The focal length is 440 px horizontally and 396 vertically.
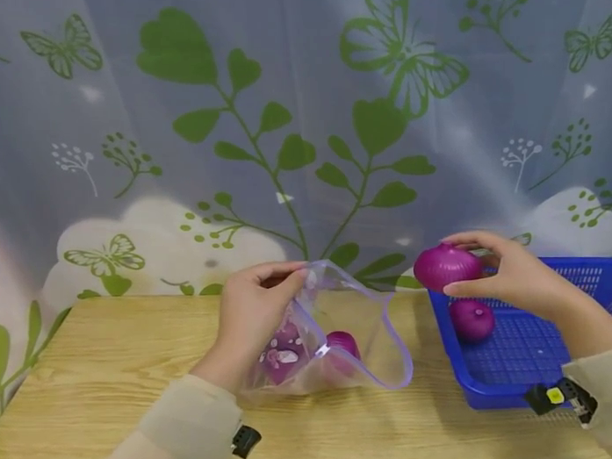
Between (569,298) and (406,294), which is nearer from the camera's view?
(569,298)

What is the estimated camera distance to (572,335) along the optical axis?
396 millimetres

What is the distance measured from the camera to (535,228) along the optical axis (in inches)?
25.81

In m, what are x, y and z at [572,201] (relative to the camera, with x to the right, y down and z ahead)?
(0.414, -0.050, 0.645)

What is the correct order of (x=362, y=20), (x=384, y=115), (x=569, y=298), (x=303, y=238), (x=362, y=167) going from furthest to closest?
(x=303, y=238), (x=362, y=167), (x=384, y=115), (x=362, y=20), (x=569, y=298)

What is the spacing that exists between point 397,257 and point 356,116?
0.287 m

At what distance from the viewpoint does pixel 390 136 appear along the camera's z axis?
527 mm

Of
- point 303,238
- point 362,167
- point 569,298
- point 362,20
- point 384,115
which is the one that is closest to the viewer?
point 569,298

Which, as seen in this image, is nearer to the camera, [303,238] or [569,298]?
[569,298]

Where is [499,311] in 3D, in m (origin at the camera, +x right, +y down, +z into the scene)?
(0.316, 0.150, 0.689)

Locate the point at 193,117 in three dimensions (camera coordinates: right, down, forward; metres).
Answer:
(-0.131, -0.148, 0.551)

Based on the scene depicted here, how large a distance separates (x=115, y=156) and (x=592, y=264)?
2.433 ft

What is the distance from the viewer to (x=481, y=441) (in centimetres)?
52.5

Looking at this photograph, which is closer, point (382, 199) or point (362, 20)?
point (362, 20)

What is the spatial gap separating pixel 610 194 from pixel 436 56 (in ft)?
1.273

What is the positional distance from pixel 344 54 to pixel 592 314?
1.234 feet

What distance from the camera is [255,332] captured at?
42.6 cm

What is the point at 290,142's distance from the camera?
1.843 feet

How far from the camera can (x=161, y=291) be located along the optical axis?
78.7cm

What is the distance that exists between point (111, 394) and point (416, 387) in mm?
411

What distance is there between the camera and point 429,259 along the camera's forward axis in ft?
1.616

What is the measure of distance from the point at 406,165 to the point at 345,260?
223 mm

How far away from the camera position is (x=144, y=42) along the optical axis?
0.493 meters
